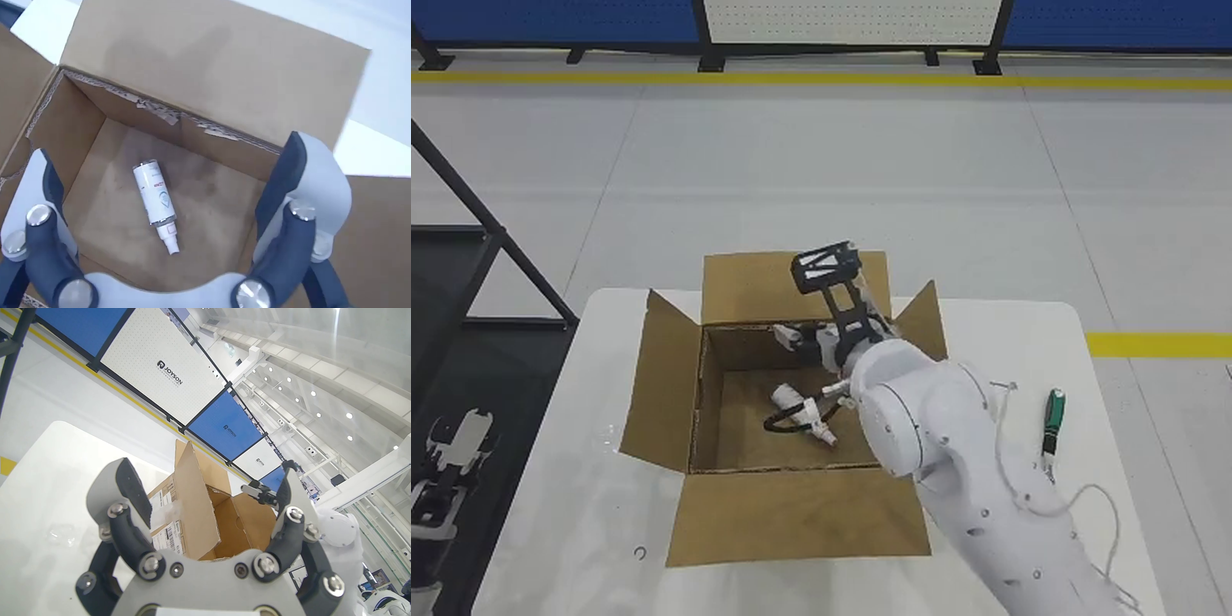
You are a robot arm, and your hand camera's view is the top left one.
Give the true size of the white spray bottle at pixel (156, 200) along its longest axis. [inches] 5.3
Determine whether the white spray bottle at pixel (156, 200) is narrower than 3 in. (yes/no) Yes.
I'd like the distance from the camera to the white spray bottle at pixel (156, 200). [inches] 13.3
